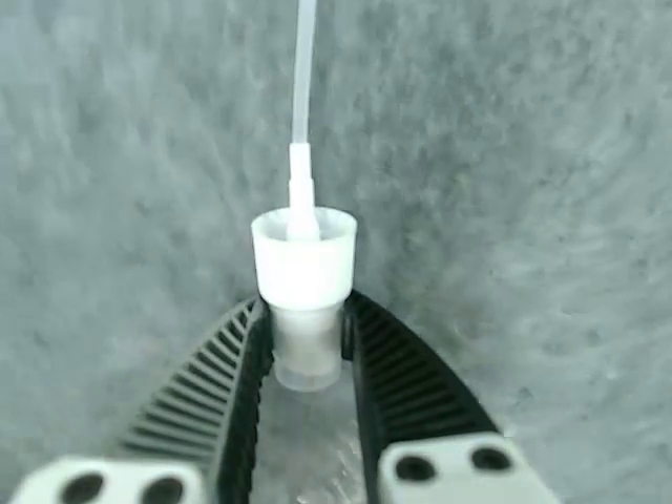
Input: What's farther from the viewpoint: the spot at (658,36) or the spot at (311,403)?
Output: The spot at (311,403)
Input: In this picture, how far from the camera is the spot at (408,130), in centimetres?
Output: 11.1 cm
Input: Would you say the spot at (109,488) sits under 3 cm away from the camera?
Output: No
Input: What depth would a depth sensor at the camera report for the spot at (200,171), in centimetres?
Output: 10.9 cm
Input: If I'm looking through this camera, how far away is the spot at (550,20), in centimetres?
Output: 10.4 cm
Input: What is the distance between the camera and the spot at (563,186), in centimetres?
Output: 12.0 cm
